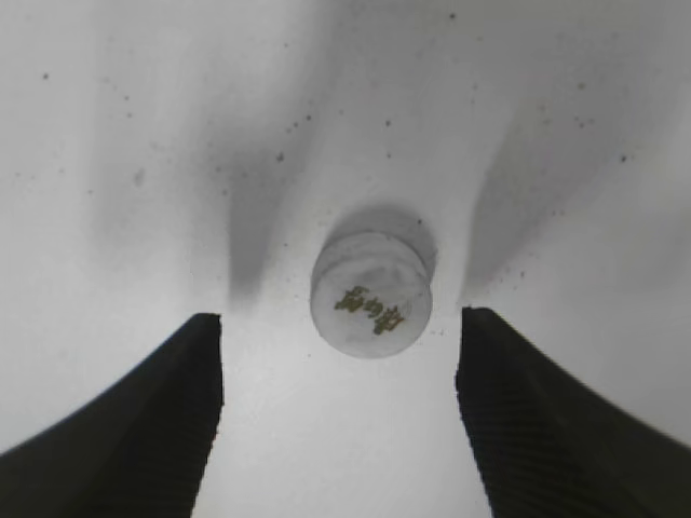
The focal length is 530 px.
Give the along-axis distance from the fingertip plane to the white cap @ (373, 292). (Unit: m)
0.008 m
